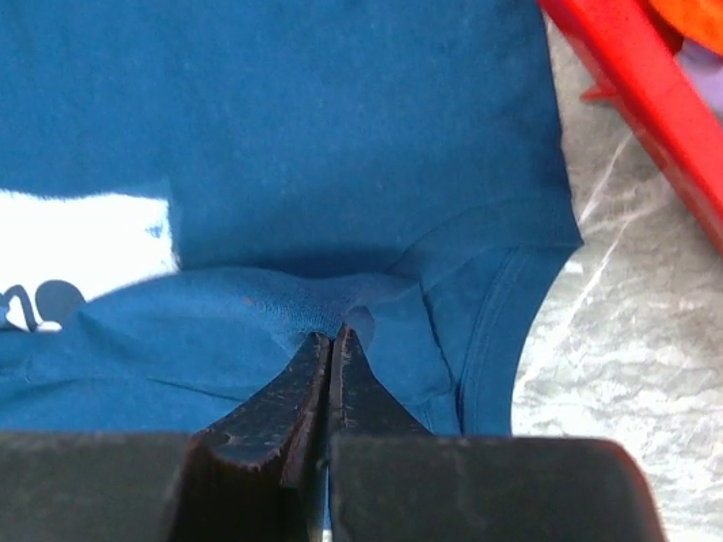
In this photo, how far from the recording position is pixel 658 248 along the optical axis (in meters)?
0.246

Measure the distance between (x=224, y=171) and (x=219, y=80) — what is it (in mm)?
39

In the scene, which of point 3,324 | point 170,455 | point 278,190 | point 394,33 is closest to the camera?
point 170,455

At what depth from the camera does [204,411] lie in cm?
26.9

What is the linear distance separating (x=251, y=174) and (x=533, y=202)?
0.126 m

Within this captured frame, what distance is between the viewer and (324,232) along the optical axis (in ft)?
0.805

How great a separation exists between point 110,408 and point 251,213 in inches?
5.05

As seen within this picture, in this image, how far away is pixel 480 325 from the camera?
0.256 m

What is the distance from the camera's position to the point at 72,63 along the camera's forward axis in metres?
0.229

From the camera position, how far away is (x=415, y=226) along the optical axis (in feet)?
0.799

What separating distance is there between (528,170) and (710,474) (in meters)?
0.192

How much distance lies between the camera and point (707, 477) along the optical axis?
0.278 metres

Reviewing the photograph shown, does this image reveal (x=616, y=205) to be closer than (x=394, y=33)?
No

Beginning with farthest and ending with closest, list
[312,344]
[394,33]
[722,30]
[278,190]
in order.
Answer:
[278,190], [394,33], [722,30], [312,344]

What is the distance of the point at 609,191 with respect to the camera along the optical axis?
9.44 inches

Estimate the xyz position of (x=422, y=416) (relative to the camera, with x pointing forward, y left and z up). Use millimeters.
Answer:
(268, -31, -73)

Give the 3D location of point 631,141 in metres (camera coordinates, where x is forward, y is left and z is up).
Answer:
(0.234, -0.118, 0.057)

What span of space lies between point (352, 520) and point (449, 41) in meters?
0.223

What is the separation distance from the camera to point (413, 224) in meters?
0.243

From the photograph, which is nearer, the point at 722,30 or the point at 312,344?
the point at 312,344

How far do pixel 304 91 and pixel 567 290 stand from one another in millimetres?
152

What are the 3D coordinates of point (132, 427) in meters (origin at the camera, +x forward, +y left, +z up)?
(0.274, 0.120, -0.082)

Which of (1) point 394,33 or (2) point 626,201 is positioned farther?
(2) point 626,201
